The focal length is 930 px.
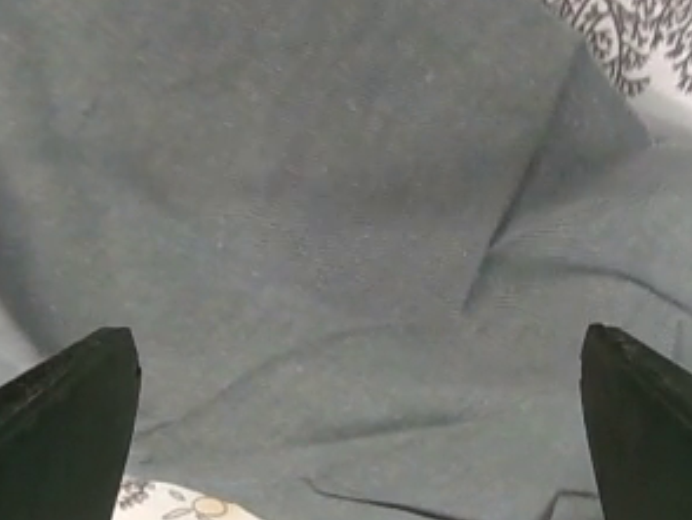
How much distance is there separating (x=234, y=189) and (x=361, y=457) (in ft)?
0.27

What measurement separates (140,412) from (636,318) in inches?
4.56

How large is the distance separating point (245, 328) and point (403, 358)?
35 mm

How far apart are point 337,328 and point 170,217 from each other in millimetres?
43

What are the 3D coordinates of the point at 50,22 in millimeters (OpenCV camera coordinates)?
(-50, -41, 157)

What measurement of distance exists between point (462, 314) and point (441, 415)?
0.03 meters

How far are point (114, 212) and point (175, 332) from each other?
34 mm

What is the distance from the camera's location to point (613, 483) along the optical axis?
13.3 centimetres

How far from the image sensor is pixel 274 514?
0.815ft

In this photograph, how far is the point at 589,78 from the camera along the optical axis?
6.19 inches

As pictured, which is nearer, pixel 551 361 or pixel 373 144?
pixel 373 144

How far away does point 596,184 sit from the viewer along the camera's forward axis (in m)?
0.17

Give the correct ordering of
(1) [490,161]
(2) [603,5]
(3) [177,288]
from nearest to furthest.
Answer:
(2) [603,5] → (1) [490,161] → (3) [177,288]

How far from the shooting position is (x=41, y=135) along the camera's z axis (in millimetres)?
173

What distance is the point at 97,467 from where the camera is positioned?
13.0cm

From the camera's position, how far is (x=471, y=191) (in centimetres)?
17.5

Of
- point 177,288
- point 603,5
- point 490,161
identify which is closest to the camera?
point 603,5

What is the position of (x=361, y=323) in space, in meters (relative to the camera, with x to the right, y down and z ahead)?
(0.003, 0.013, 0.198)

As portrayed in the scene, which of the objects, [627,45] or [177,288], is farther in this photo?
[177,288]

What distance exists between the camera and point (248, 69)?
0.16 m

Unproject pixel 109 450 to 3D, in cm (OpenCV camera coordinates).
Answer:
(-3.4, 2.7, 13.5)

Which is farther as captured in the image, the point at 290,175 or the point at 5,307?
the point at 5,307

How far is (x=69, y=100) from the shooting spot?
0.17 m
